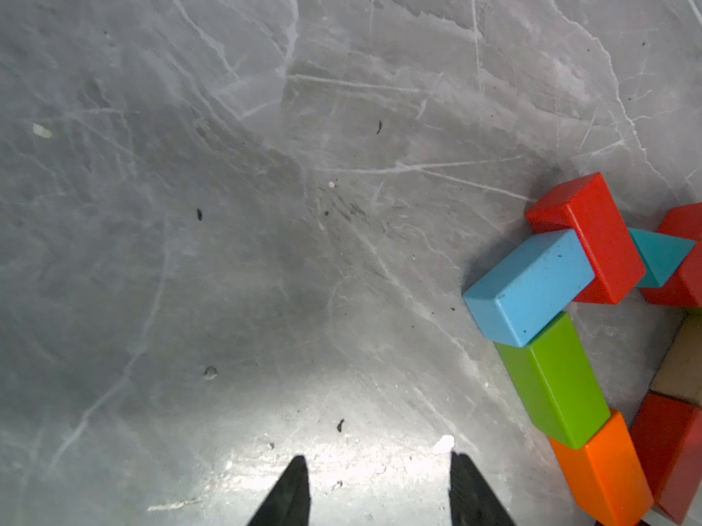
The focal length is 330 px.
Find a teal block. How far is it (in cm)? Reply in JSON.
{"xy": [661, 249], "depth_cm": 18.6}
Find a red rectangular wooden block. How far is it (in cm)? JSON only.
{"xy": [674, 435], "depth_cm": 20.0}
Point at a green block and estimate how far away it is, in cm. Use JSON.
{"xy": [548, 366], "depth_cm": 16.3}
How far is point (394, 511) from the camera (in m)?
0.166
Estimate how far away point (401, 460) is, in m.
0.167
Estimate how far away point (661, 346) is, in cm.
23.0
